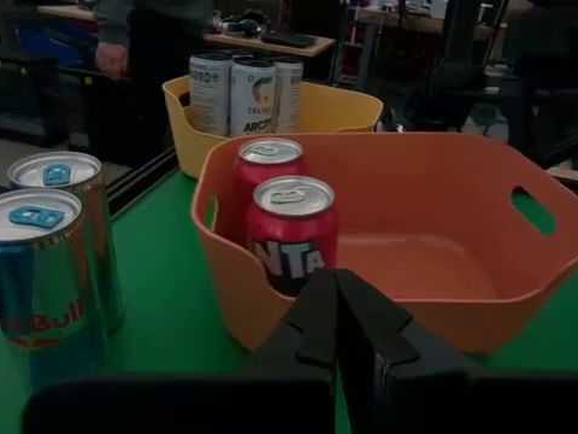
**what's the real distance pixel (469, 28) to pixel (479, 221)
Measure in cm.**
33.3 cm

**How far back from the lens is pixel (35, 207), in cm?**
20.8 cm

**Can you measure pixel (35, 207) to pixel (183, 308), in cm?**
16.2 cm

**Compute the norm of the vector from pixel (322, 206) to pixel (418, 156). Measure in cm.**
18.3 cm

**How far does the camera sit from pixel (389, 168), in cm?**
39.0 cm

**please estimate depth for pixel (322, 206)
Measure in cm.**
25.0 cm

